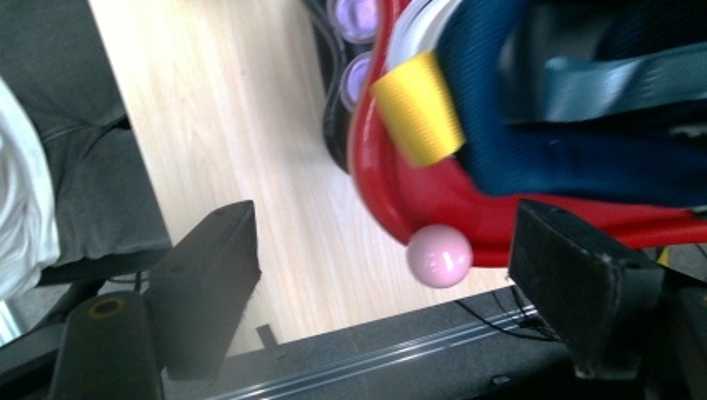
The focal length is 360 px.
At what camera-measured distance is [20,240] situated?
0.48 m

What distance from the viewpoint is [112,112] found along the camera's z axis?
0.57 m

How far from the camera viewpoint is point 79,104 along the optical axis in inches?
21.20

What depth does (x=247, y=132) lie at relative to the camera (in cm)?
47.6

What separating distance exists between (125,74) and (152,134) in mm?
76

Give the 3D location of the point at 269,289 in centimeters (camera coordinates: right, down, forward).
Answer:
(-12.4, 13.3, 53.7)

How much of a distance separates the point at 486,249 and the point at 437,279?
0.04 meters

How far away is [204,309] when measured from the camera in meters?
0.07

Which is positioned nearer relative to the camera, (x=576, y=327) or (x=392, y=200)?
(x=576, y=327)

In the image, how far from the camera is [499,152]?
9.0 cm

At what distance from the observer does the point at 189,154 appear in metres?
0.47

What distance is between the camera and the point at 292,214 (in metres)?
0.51

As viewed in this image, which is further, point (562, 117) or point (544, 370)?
point (544, 370)

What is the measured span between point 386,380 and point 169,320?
152.9cm

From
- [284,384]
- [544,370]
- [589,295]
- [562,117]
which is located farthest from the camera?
[544,370]

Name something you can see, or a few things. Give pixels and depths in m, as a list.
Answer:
- pink ball knob [437,254]: 0.167 m

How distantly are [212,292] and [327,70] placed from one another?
43.3cm

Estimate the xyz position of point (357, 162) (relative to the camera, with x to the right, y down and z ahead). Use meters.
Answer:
(0.002, -0.019, 0.188)
